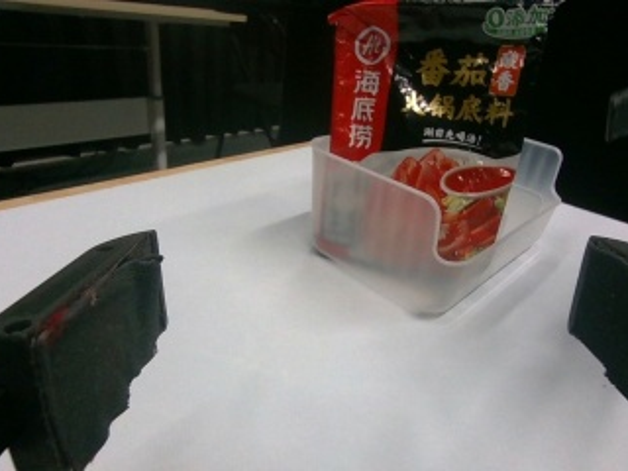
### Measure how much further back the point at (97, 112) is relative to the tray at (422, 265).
138 cm

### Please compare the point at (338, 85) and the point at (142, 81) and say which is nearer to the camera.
the point at (338, 85)

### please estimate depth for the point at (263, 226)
40 cm

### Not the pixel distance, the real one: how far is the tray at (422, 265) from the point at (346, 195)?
7 cm

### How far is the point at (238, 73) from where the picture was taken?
252 cm

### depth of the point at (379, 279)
31 cm

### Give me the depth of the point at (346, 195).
30 cm

